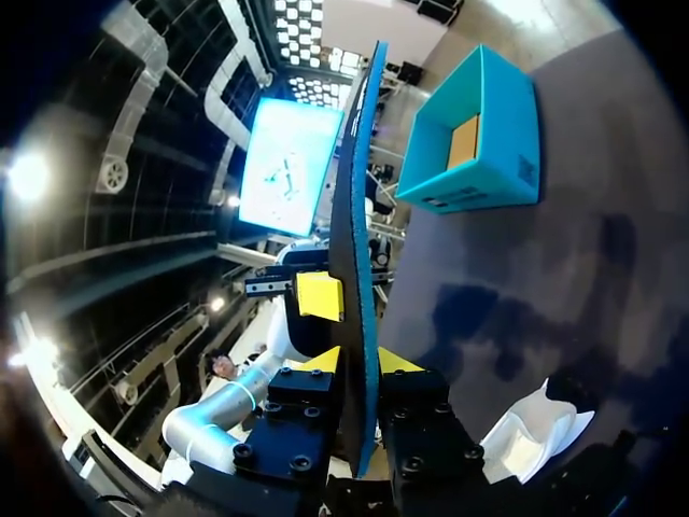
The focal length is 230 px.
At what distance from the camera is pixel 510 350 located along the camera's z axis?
0.272 m

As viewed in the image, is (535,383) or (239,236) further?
(239,236)

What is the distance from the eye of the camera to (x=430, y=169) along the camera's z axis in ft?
1.965

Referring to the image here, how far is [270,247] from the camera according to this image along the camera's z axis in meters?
6.333

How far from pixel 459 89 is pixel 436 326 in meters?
0.583

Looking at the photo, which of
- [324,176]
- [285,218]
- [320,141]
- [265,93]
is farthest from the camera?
[265,93]

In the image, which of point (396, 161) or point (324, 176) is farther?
point (396, 161)

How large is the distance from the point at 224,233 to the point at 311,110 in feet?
18.096

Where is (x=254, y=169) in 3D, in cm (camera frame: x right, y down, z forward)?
(-79.1, -71.9, 147.3)

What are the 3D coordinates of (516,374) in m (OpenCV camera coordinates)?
(0.229, 0.160, 0.244)

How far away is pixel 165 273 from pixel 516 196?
603.5cm

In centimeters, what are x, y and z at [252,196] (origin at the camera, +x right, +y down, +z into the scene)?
(-84.4, -53.9, 159.1)

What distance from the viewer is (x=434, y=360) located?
1.532 feet

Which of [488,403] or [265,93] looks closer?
[488,403]

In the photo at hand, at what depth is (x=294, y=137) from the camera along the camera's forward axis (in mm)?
1365

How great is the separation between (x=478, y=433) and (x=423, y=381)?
34.8 cm

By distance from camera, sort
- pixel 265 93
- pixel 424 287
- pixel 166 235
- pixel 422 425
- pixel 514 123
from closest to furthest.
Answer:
1. pixel 422 425
2. pixel 514 123
3. pixel 424 287
4. pixel 166 235
5. pixel 265 93

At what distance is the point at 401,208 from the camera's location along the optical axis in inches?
137.21

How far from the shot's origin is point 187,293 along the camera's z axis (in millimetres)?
4676

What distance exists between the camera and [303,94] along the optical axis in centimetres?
537.1

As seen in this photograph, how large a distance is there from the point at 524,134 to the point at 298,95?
295.13 inches

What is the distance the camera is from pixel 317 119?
4.265 ft

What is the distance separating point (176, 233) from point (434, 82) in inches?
246.02
